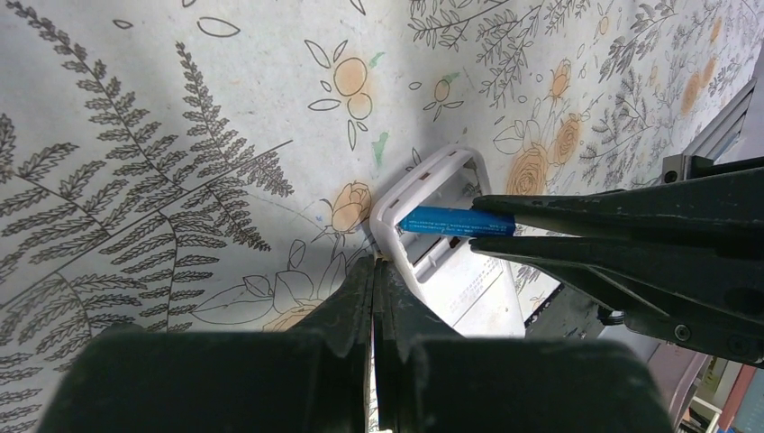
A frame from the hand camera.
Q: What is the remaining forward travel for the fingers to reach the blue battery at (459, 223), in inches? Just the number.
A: 0.4
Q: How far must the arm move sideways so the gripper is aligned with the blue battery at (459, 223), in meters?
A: 0.031 right
